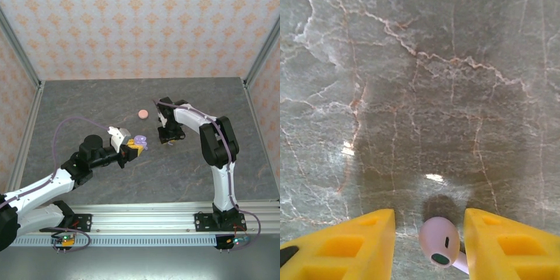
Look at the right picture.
fingertips to the tiny pale earbud at pixel (x=438, y=241), full move in tool frame pls
No need to be exact.
0 centimetres right, 0 centimetres down, 1 centimetre back.
